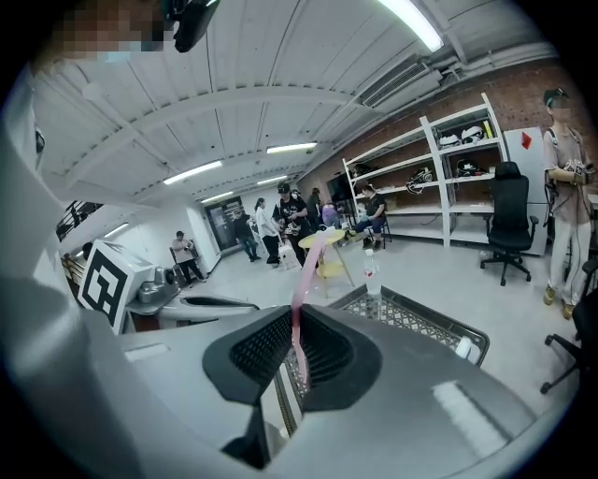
**Question:** Depth reading at the spot at pixel (205, 269)?
**Answer:** The spot at pixel (205, 269) sits about 4.11 metres away.

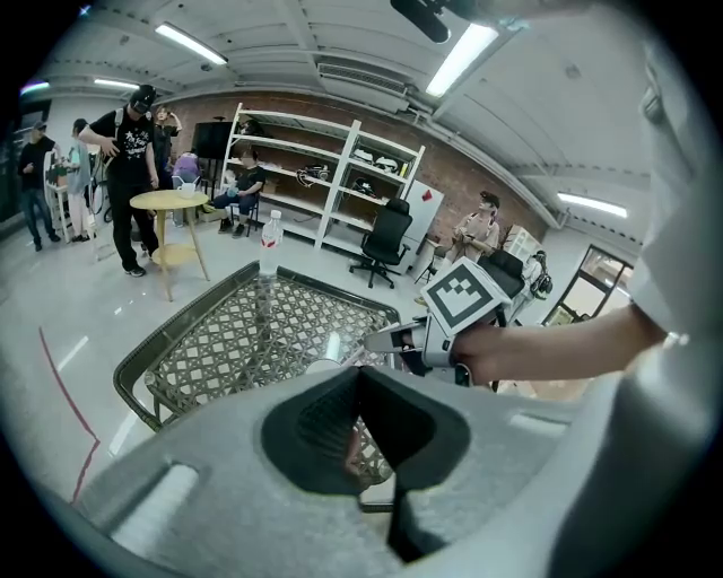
**Question:** Depth reading at the spot at pixel (447, 347)?
**Answer:** The spot at pixel (447, 347) sits about 0.16 metres away.

